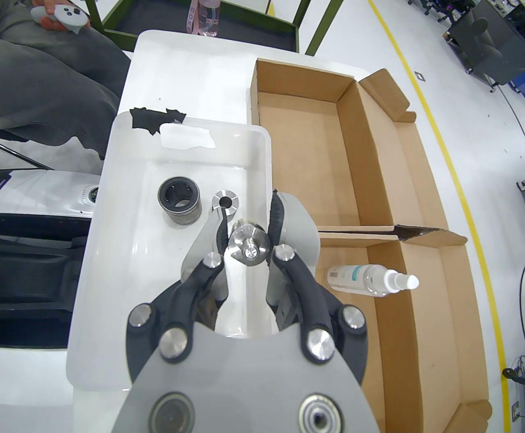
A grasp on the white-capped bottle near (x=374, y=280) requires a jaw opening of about 3.8 centimetres.
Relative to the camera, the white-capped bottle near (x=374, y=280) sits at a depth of 23.1 centimetres.
